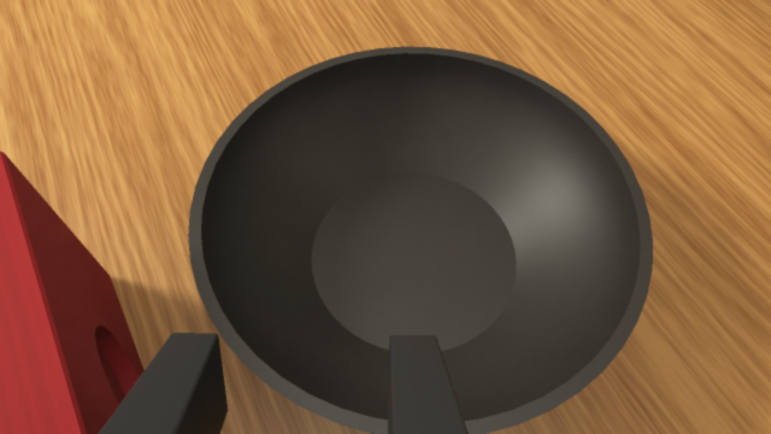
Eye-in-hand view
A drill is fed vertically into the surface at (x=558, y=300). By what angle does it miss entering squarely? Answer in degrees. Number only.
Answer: 41
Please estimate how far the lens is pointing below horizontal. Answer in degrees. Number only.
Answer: 57
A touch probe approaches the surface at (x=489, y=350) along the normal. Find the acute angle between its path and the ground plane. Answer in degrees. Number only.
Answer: 54
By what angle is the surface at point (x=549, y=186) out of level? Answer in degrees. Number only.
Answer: 42
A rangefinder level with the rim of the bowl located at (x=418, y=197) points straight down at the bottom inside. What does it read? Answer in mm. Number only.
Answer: 24
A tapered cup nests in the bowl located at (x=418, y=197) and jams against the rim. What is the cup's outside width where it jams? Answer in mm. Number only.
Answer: 95
